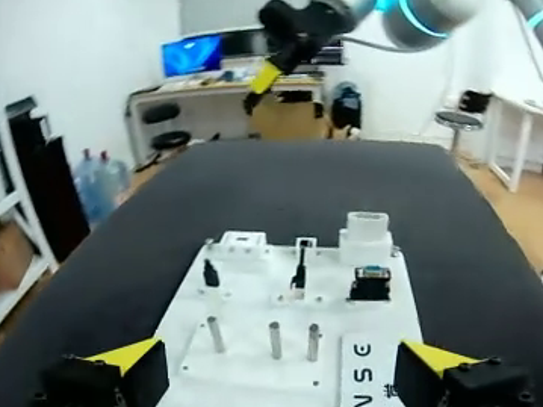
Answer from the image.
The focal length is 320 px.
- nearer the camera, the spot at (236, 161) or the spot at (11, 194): the spot at (236, 161)
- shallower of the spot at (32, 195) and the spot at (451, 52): the spot at (32, 195)
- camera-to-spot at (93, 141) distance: 2.23 m
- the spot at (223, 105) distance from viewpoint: 3.12 m
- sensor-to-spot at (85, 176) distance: 1.82 m
